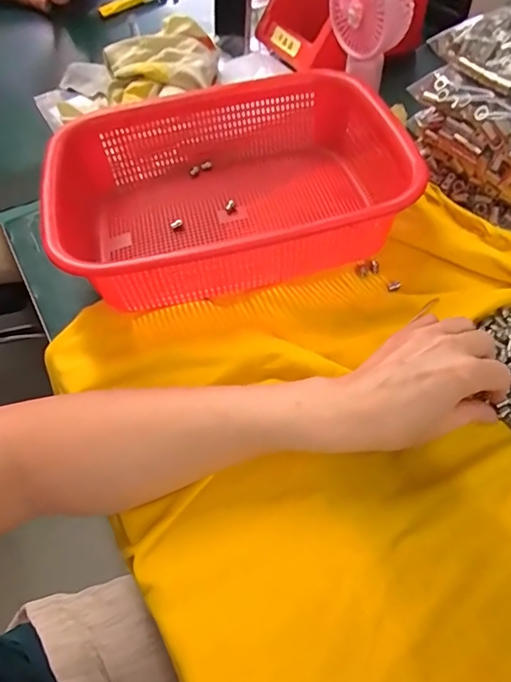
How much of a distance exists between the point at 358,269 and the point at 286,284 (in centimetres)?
6.3

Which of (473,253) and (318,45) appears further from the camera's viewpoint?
(318,45)

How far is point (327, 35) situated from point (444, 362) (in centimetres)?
40.5

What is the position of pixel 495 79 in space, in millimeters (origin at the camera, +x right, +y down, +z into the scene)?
(173, -189, 327)

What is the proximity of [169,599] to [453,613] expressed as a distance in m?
0.158

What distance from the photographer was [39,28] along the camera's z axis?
0.733 metres

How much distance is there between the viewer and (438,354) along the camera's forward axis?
0.267m

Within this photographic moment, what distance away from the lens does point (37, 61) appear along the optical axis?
31.42 inches

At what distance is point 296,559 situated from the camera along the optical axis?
26.8 cm

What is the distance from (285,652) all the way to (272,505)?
0.076 m

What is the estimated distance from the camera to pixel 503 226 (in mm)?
373

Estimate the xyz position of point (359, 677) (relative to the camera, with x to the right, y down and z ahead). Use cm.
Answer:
(5.4, 17.4, 23.5)

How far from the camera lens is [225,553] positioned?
270 mm

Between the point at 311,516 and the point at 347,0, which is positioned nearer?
the point at 311,516

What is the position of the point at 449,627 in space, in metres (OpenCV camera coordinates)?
(0.106, 0.156, 0.246)

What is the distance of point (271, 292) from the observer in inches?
14.66

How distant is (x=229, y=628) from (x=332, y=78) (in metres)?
0.445

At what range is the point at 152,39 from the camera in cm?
48.0

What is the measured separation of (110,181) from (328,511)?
0.362 m

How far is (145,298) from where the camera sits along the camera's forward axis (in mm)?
359

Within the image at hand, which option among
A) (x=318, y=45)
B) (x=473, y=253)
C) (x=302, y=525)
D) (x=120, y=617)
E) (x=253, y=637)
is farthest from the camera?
(x=318, y=45)

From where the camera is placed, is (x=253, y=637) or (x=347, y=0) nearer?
(x=253, y=637)

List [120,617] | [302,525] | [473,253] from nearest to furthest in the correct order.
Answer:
[302,525]
[473,253]
[120,617]
